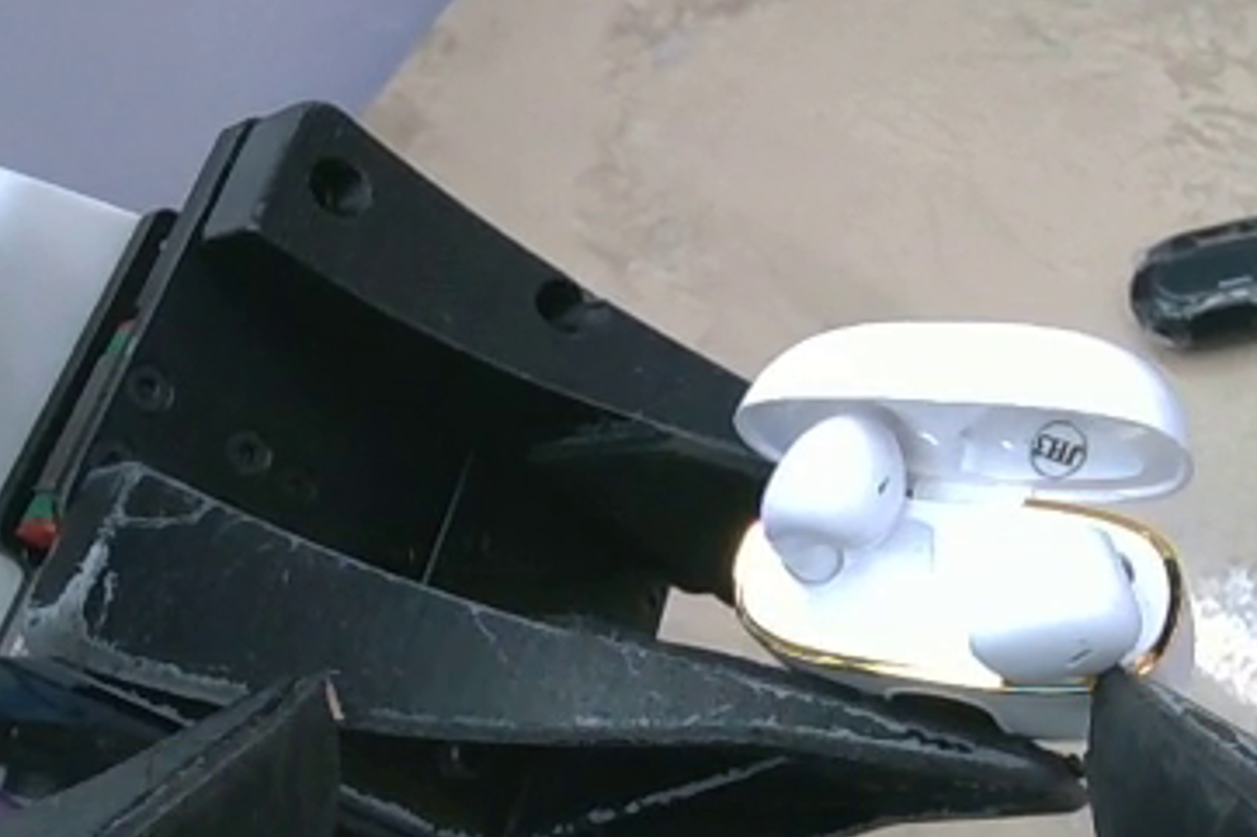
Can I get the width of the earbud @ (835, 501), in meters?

Looks like 0.018 meters.

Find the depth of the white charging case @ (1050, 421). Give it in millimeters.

I'd estimate 145 millimeters.

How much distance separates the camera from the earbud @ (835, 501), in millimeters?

153 millimeters.

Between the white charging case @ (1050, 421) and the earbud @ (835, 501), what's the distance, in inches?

~1.0 inches

